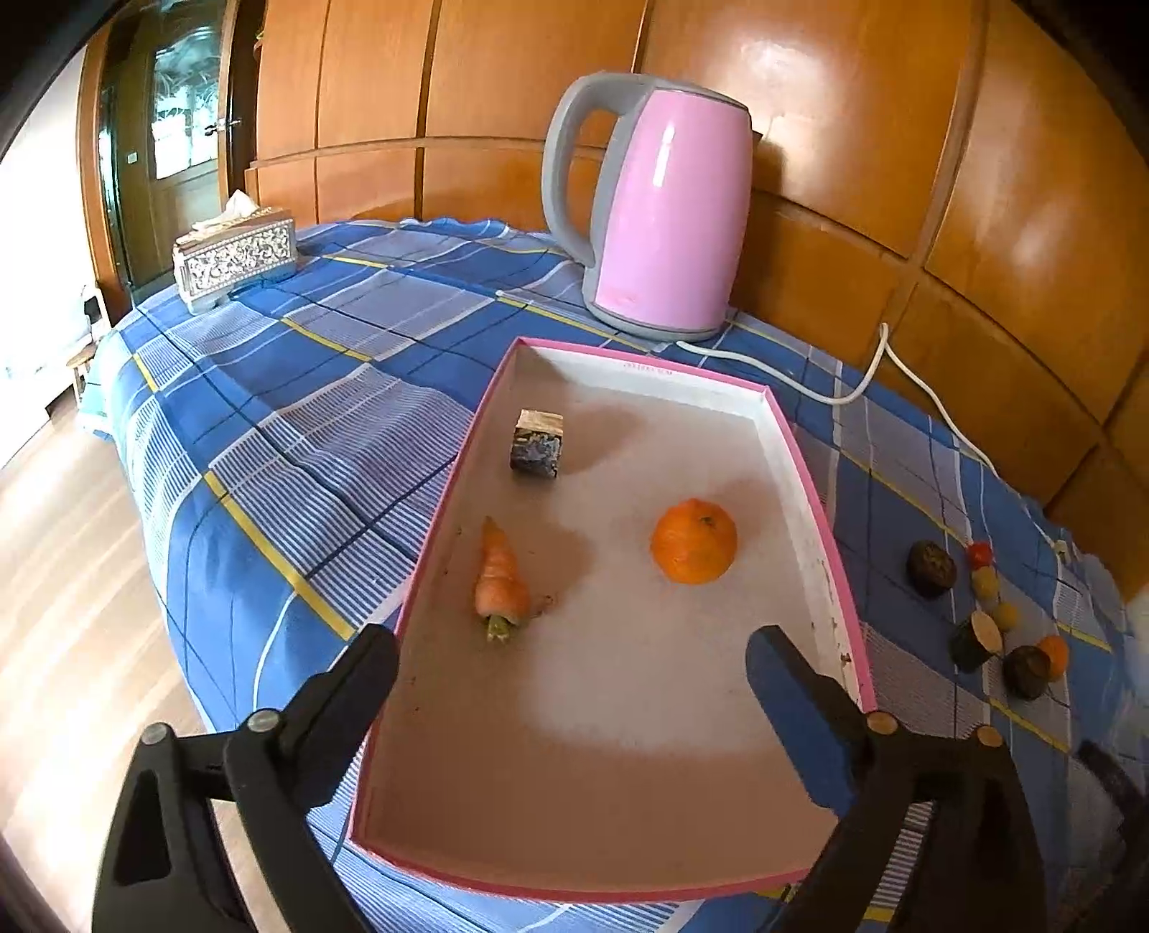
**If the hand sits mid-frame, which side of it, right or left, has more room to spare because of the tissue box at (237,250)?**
right

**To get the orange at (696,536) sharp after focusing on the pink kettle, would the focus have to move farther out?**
no

